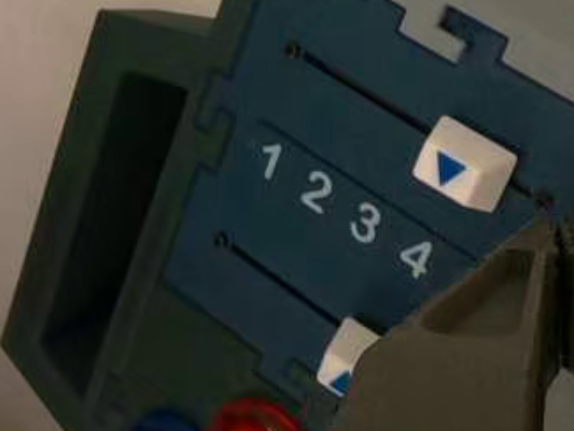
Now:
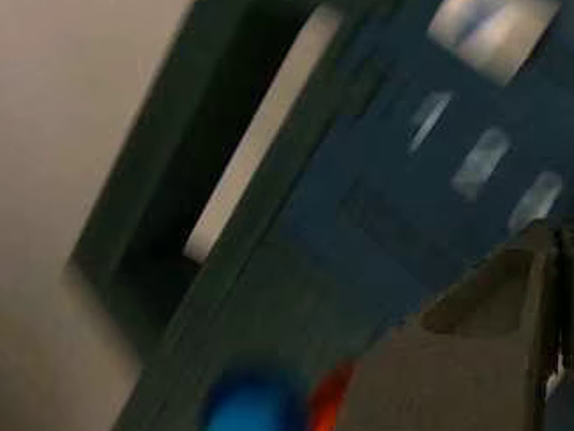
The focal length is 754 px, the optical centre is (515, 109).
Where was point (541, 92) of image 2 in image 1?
[355, 117]
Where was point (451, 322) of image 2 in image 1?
on the gripper
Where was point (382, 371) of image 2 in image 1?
on the gripper
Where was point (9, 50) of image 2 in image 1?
out of view
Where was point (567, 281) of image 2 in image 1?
on the gripper
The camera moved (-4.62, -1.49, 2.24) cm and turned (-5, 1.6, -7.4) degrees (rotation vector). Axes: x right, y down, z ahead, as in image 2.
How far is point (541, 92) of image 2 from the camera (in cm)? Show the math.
In image 1: (355, 117)
Lens distortion: small
With the camera's turn undone = (355, 117) rotated by (5, -1.6, 7.4) degrees = (337, 29)
Parallax in x = 337 - 541 = -204 px
Pixels from centre = 337 - 515 = -178 px
Depth = (focal length * move right - pixels from centre * move ahead) / parallax = (754 * (-4.62) - (-178) * 2.24) / (-204) = (-3483.48 - (-398.72)) / (-204) = -3084.76 / (-204) = 15.1 cm
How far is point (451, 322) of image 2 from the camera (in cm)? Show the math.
In image 1: it moves with the camera, so can't triangulate
Estimated depth ≈ 9.3 cm
